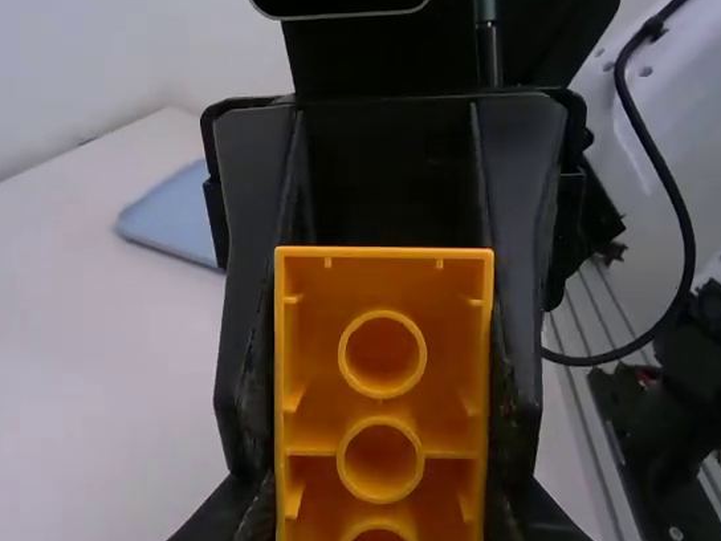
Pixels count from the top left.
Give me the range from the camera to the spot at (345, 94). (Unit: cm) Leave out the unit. 14.1
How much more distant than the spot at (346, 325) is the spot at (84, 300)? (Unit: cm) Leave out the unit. 38.9
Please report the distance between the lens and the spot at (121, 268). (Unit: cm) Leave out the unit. 51.7
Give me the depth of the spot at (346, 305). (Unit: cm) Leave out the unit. 7.6
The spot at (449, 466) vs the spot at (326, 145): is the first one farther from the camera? No
